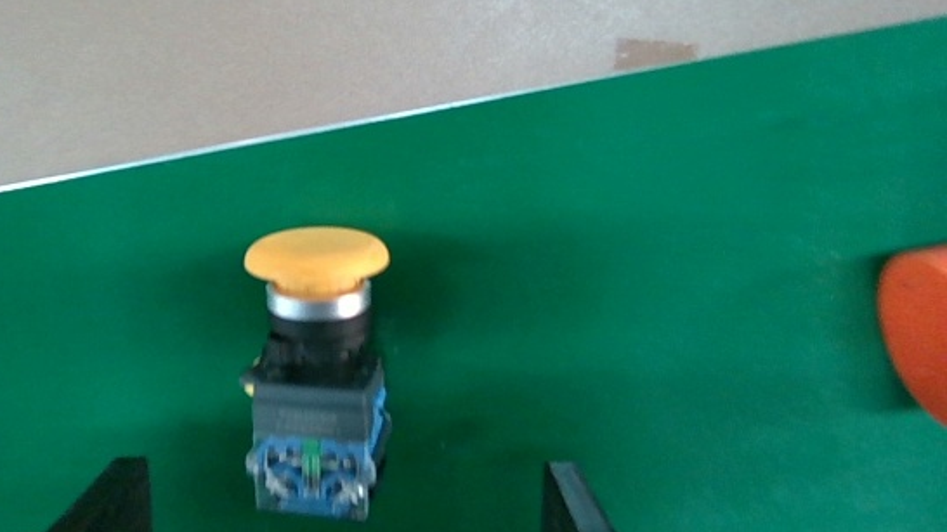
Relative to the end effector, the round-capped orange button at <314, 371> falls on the left.
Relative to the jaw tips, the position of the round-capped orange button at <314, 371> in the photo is higher.
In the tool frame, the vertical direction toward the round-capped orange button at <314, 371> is up.
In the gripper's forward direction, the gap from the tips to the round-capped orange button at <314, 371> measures 1.3 cm.
